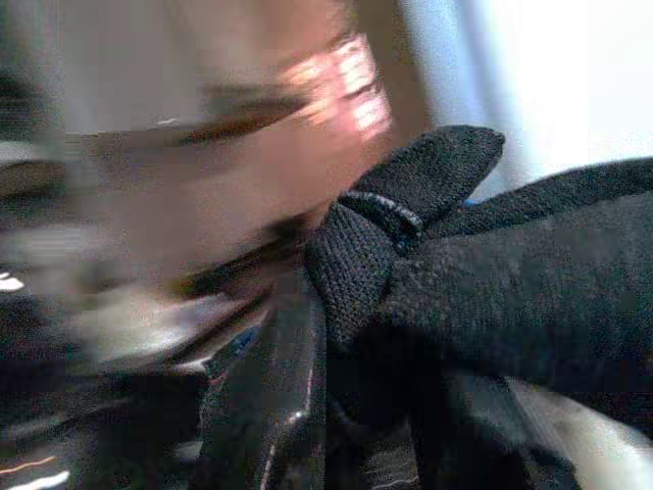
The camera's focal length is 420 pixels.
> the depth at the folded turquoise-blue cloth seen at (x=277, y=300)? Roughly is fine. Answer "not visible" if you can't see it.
not visible
